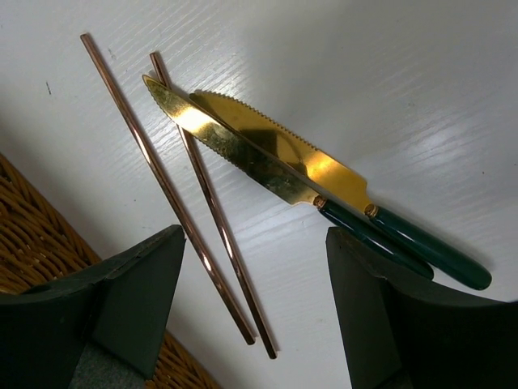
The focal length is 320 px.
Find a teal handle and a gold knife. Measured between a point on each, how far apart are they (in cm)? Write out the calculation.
Teal handle: pixel (425, 246), depth ≈ 17.6 cm
Gold knife: pixel (220, 121), depth ≈ 16.6 cm
Offset in the image plane ≈ 13.1 cm
Depth offset = 17.6 − 16.6 = 1.0 cm
Total distance = √(offset in the image plane² + depth offset²) = √(13.1² + 1.0²) = 13.1 cm
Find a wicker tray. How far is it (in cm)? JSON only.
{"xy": [42, 249], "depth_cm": 20.0}
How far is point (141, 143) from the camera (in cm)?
18.0
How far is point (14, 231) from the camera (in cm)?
19.0
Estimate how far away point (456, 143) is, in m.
0.156
